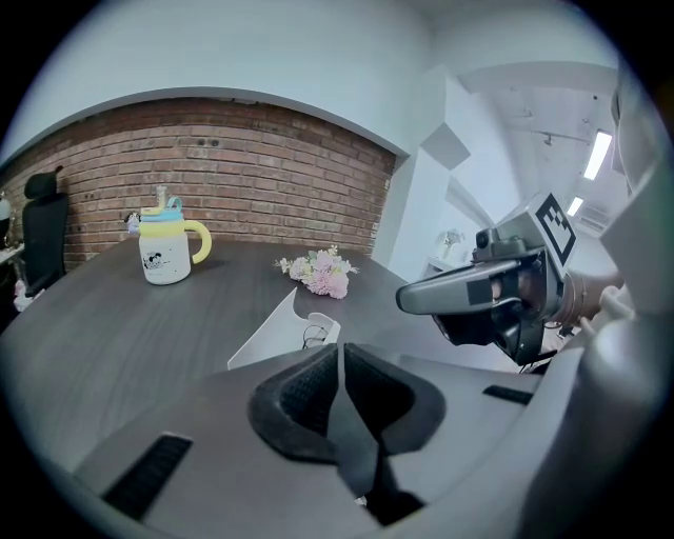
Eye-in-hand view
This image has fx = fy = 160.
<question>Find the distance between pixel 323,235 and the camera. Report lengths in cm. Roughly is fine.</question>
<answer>95</answer>
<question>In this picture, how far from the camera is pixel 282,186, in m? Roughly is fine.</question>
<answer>0.74</answer>
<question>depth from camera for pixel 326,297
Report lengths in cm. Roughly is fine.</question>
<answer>38</answer>
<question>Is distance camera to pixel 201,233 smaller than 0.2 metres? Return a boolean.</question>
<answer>false</answer>
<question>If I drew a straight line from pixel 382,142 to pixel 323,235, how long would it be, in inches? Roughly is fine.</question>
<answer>26</answer>
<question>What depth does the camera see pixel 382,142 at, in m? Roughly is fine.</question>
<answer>0.77</answer>
